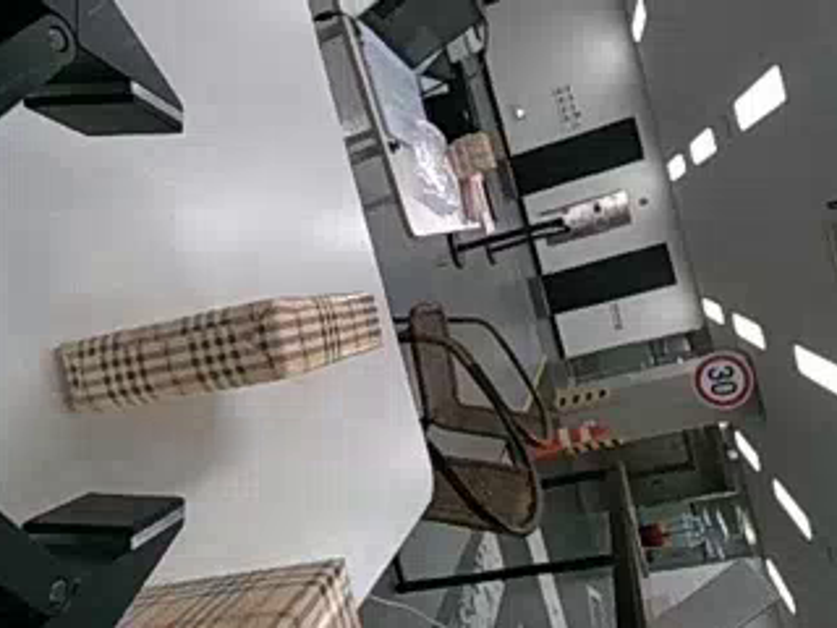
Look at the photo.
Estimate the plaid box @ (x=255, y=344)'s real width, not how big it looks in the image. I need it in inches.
1.1 inches.

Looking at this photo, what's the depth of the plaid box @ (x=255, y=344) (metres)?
0.207 metres.

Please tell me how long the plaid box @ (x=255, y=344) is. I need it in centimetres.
13.9 centimetres.

